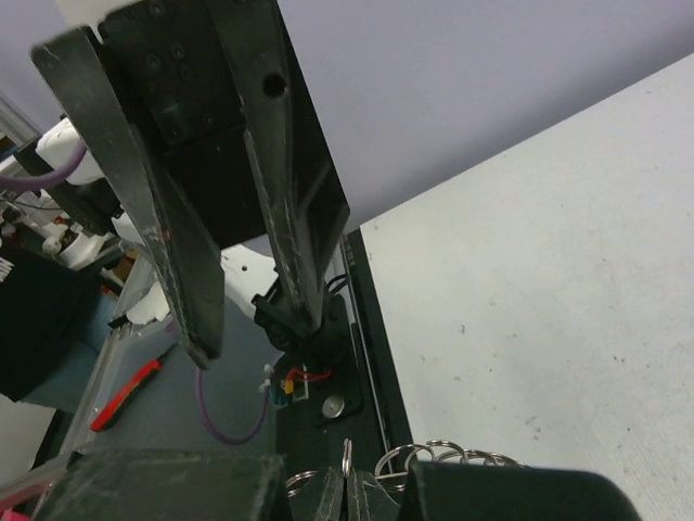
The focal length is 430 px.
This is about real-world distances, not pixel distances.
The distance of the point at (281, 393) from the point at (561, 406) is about 335 mm.
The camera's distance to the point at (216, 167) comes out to 173 mm.
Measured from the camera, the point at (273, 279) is 486 mm away.
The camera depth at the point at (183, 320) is 128 mm.
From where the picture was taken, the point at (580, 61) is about 661 mm away.
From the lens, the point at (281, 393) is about 563 mm away.
